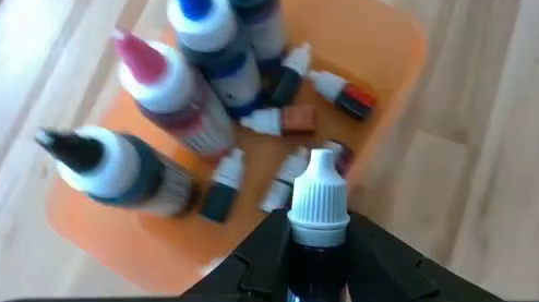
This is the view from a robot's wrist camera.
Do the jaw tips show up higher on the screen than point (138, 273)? yes
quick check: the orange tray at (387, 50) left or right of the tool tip right
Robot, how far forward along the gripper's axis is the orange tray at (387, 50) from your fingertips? 6.6 in
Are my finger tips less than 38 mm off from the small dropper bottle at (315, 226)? yes
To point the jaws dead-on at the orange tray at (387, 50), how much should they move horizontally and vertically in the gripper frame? right 2.3 in, then up 1.9 in
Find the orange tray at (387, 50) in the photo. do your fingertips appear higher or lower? lower
